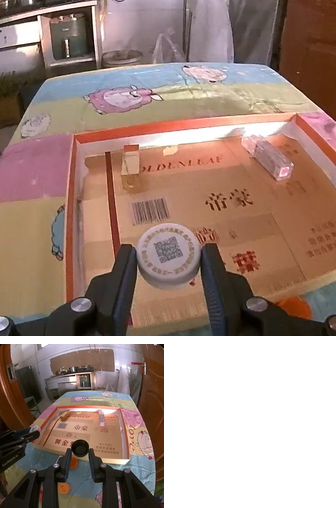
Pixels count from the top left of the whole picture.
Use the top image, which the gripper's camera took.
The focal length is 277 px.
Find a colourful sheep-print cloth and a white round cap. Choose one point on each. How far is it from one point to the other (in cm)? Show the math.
Colourful sheep-print cloth: pixel (128, 100), depth ≈ 44.8 cm
White round cap: pixel (169, 256), depth ≈ 11.8 cm
Difference across the image ≈ 18.1 cm
Depth difference = 44.8 − 11.8 = 33.0 cm
Straight-line distance = √(difference across the image² + depth difference²) = √(18.1² + 33.0²) = 37.6 cm
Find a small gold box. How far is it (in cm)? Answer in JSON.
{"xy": [131, 168], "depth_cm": 27.5}
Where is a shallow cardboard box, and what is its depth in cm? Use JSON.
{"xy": [331, 154], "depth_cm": 29.6}
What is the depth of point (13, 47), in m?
1.45
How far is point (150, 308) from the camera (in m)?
0.19
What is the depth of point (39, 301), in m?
0.19
